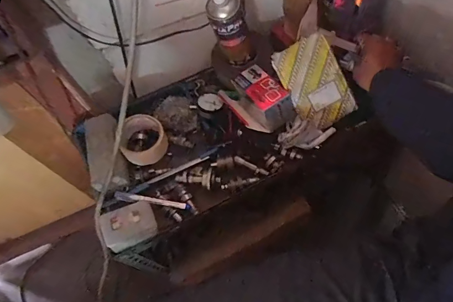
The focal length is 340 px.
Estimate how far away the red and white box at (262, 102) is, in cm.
66.3
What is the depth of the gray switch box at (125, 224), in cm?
59.9
